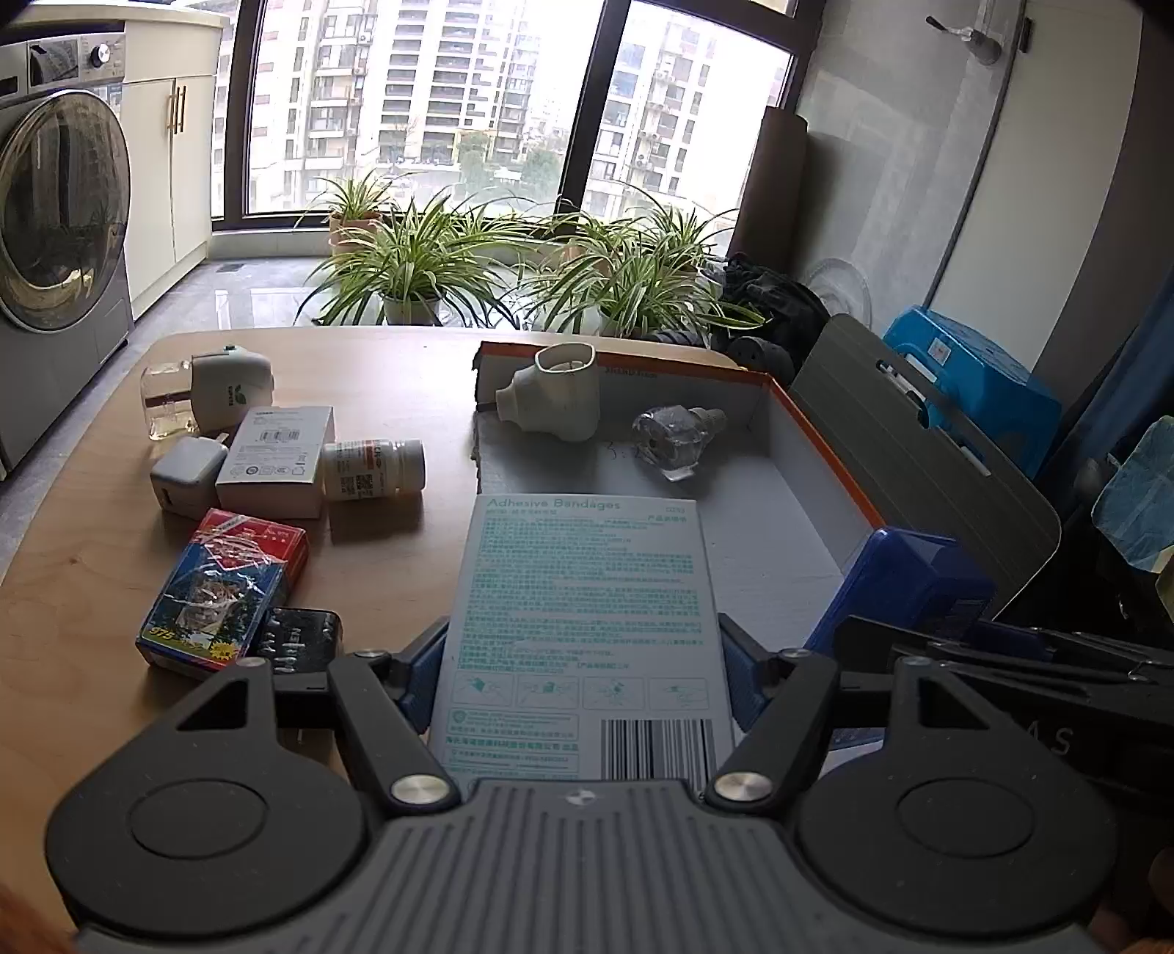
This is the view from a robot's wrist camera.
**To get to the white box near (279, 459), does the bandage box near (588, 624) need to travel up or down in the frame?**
up

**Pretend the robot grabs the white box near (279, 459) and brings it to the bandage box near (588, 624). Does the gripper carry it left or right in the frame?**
right

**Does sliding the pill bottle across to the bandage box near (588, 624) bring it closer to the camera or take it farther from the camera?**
closer

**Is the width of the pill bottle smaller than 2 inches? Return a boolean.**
true

